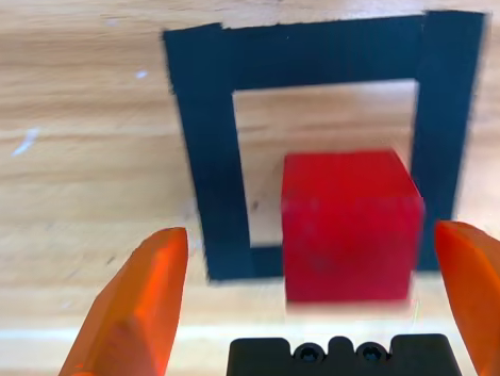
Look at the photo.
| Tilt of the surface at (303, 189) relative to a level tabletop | 88 deg |
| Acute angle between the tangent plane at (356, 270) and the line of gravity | 89 deg |
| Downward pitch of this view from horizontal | 63 deg |
